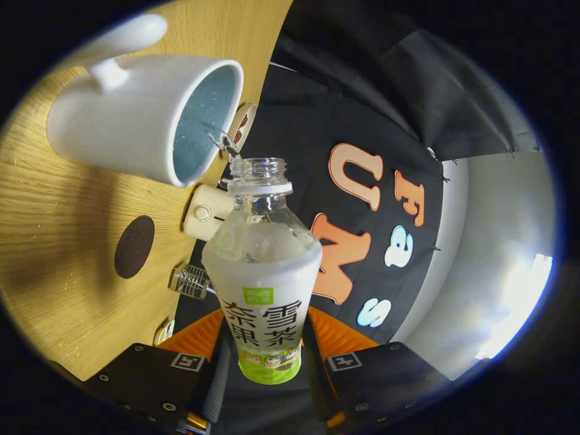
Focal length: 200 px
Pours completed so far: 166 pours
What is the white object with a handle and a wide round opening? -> A mug
Between the spot at (292, 202) and the spot at (292, 290), which is nearer the lens? -> spot at (292, 290)
camera to the spot at (99, 229) distance pls
Use cm. -> 15.0
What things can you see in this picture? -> A gripper holding a drink bottle, a mug, a wooden table with a dark oval and some small items on it, a black curtain, and large cut-out letters.
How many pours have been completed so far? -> 166 pours
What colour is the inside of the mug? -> Blue-green
